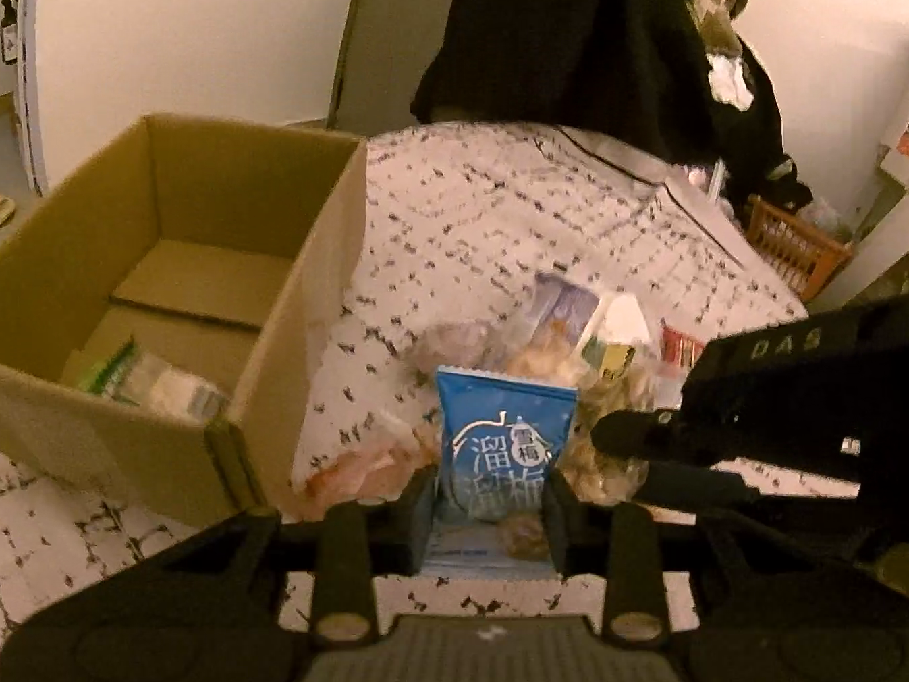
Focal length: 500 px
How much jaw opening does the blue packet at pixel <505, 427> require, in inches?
about 1.3 in
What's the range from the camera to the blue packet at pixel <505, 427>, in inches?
about 5.5 in
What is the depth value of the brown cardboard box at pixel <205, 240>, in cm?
about 29.5 cm
